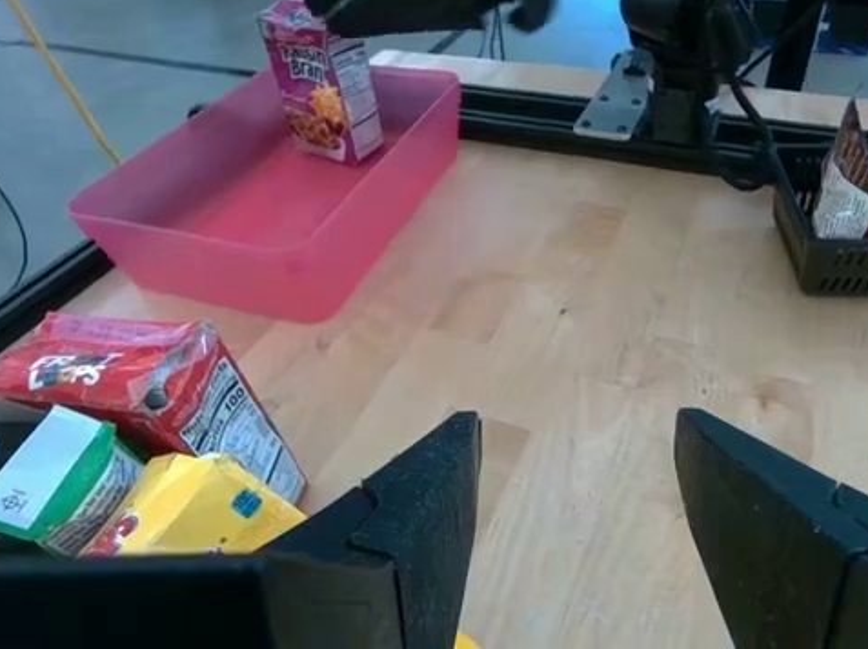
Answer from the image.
> If a marble started at the brown packet seen at (861, 211) and rolled straight toward the right edge of the photo, would it cross the photo's centre line? Return JSON.
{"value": "no"}
> Viewed in portrait after a clockwise quarter-turn, does the green-and-white carton seen at (48, 502) lie toward the top or bottom? Return JSON.
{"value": "top"}
